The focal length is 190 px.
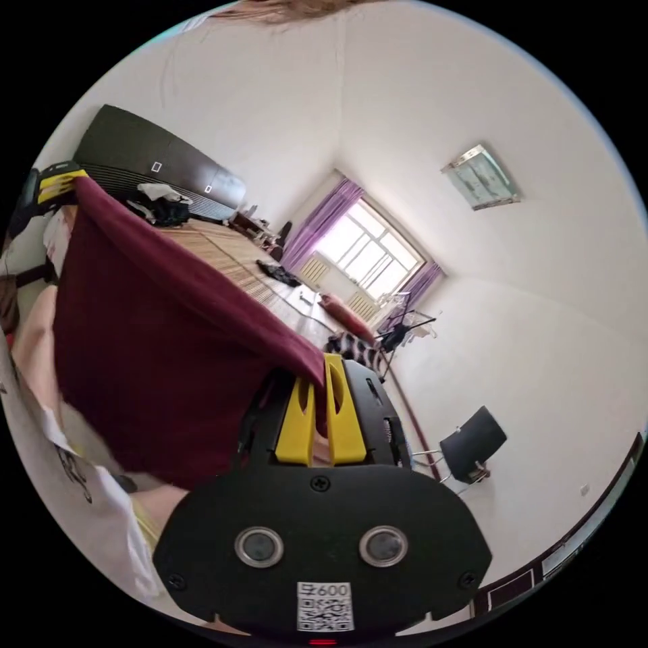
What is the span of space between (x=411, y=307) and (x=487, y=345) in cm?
239.3

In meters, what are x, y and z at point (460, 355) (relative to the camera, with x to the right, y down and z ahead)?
(2.471, 0.425, 2.875)

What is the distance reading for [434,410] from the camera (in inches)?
107.31

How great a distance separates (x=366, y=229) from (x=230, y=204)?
11.249ft

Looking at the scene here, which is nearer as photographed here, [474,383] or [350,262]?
[474,383]

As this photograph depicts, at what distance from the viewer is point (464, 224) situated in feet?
7.48

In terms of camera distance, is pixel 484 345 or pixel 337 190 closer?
pixel 484 345

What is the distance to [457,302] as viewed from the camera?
3.53m

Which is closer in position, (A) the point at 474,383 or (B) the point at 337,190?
(A) the point at 474,383

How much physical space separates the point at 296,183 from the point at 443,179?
2.60m

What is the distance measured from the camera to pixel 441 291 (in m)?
4.24

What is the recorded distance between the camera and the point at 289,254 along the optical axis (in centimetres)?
440.6

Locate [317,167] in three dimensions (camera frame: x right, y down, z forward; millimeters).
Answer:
(-101, -3389, 3067)

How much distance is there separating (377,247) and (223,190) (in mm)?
3867

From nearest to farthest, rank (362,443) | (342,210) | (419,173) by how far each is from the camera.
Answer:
(362,443) < (419,173) < (342,210)

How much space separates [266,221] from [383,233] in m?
2.92

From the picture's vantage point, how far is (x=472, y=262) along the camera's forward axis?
2.92 meters

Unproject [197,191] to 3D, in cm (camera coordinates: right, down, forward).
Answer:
(-124.0, -138.7, 132.2)

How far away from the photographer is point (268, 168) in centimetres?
203.4

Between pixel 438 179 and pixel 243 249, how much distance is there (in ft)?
9.25

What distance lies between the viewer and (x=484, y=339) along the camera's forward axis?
8.343ft

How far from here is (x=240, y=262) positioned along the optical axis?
142.9 cm

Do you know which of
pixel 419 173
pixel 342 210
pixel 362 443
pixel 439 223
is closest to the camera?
pixel 362 443
